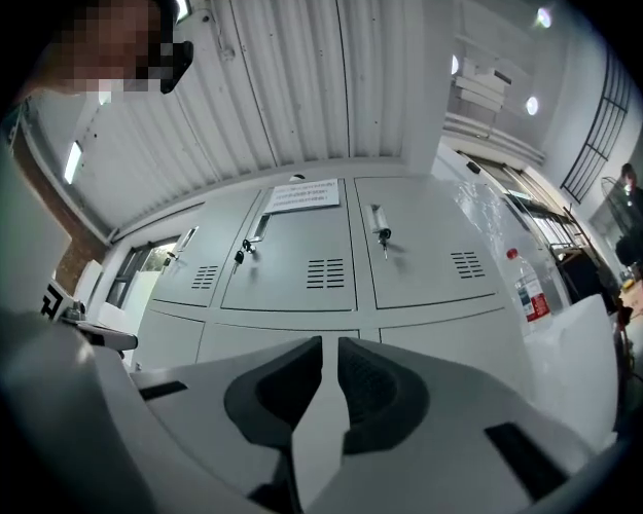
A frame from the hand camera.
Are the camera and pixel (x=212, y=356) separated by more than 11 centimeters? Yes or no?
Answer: Yes.
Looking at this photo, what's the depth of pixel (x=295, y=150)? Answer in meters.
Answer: 1.334 meters.
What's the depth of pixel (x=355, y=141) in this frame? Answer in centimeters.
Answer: 124.1 centimeters.
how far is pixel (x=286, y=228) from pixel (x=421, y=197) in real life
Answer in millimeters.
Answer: 377 millimeters.
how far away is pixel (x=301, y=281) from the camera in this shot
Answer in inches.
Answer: 11.1 inches.
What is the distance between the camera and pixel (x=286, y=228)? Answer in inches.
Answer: 14.6 inches.
